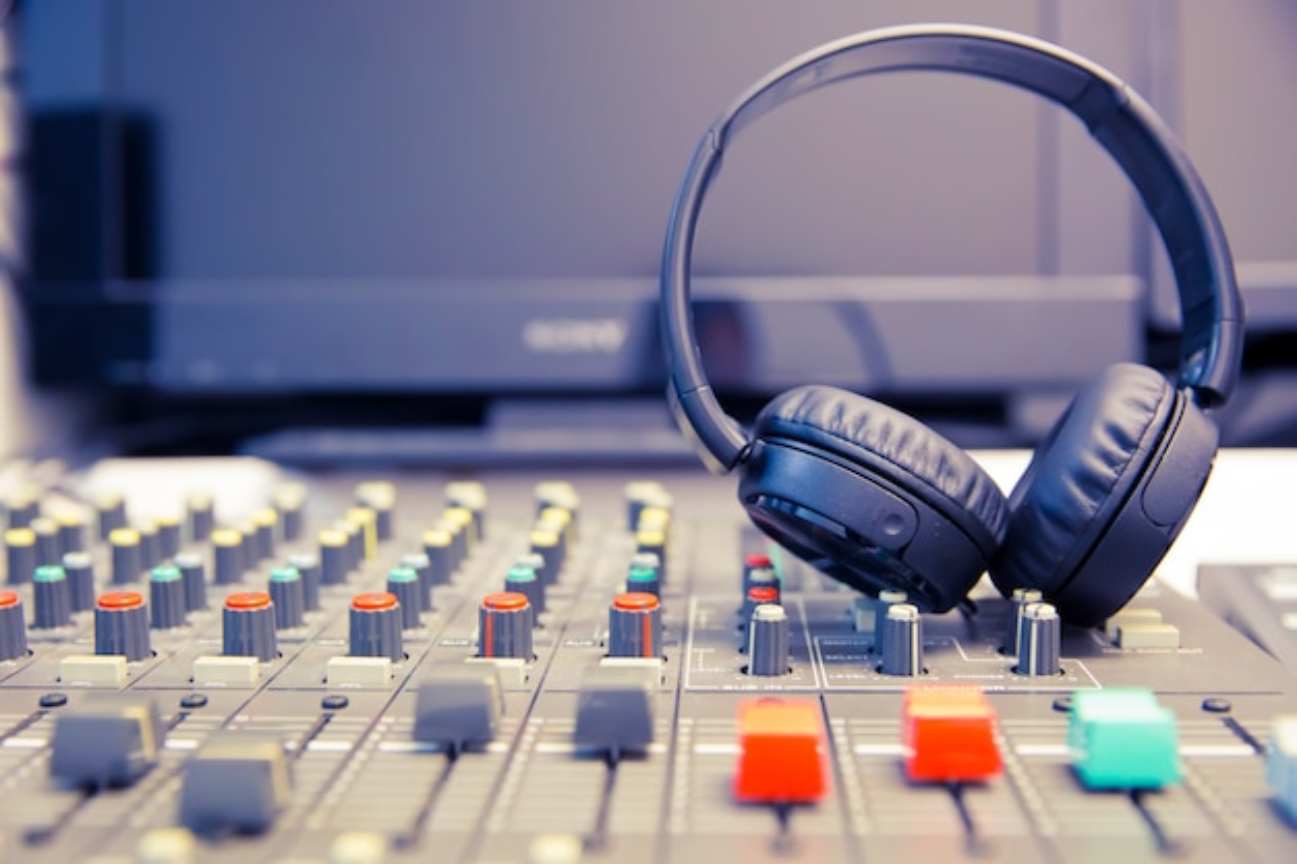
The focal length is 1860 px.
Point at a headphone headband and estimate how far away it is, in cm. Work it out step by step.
Position in the image: (1022, 71)
Opposite edges: (670, 220), (1200, 183)
Apparent span = √((1200 - 670)² + (220 - 183)²) = 531 px
Physical span ≈ 15.7 cm
Depth = focal length · physical span / apparent span = 1860 · 15.7 / 531 = 55.0 cm
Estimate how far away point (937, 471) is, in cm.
50.3
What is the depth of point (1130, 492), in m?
0.495
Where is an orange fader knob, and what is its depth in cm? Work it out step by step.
Position in the image: (780, 753)
Opposite edges: (775, 699), (784, 802)
Apparent span = √((784 - 775)² + (802 - 699)²) = 103 px
Physical span ≈ 2.3 cm
Depth = focal length · physical span / apparent span = 1860 · 2.3 / 103 = 41.5 cm
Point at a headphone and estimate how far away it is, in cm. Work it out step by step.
Position in the image: (914, 473)
Opposite edges: (952, 606), (1010, 34)
Apparent span = √((1010 - 952)² + (606 - 34)²) = 575 px
Physical span ≈ 15.7 cm
Depth = focal length · physical span / apparent span = 1860 · 15.7 / 575 = 50.8 cm
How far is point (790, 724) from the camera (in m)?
0.416
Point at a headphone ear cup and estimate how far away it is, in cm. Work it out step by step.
Position in the image: (871, 496)
Opposite edges: (753, 434), (991, 558)
Apparent span = √((991 - 753)² + (558 - 434)²) = 268 px
Physical span ≈ 7.3 cm
Depth = focal length · physical span / apparent span = 1860 · 7.3 / 268 = 50.7 cm
